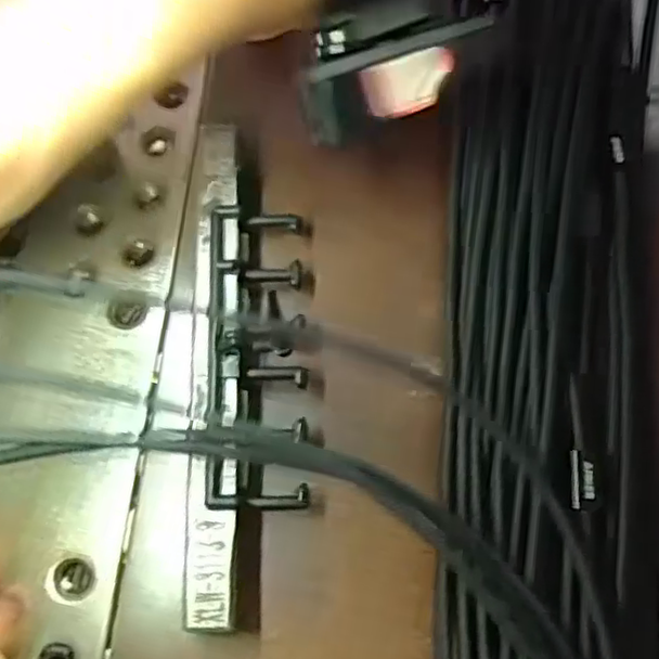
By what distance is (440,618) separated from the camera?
0.226m

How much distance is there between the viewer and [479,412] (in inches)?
8.54

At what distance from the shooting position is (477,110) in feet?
0.847

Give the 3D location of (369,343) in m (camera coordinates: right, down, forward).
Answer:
(0.014, 0.005, 0.256)

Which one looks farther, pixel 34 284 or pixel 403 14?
pixel 34 284

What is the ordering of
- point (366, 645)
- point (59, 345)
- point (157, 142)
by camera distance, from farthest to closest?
point (157, 142) > point (59, 345) > point (366, 645)

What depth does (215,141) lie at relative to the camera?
26.5 cm

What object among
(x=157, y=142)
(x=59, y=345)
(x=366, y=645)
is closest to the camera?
(x=366, y=645)

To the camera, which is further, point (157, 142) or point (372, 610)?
point (157, 142)

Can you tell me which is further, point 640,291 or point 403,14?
point 640,291

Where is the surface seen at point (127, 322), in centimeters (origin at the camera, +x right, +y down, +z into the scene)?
(-7.6, -0.3, 26.3)

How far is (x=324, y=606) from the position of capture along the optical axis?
22.8 cm

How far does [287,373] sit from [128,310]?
0.225ft

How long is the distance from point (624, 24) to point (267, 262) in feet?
0.628

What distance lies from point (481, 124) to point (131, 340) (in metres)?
0.153

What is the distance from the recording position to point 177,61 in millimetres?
203

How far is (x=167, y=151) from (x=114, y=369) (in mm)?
93

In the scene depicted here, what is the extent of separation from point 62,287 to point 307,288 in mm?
94

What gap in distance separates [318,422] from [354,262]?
0.064m

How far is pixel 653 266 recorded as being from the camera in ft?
0.958

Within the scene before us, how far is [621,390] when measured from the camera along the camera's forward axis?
24.6 cm

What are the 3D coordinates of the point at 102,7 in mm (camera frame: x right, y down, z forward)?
(-65, -92, 201)

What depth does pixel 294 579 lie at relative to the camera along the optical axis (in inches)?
9.03
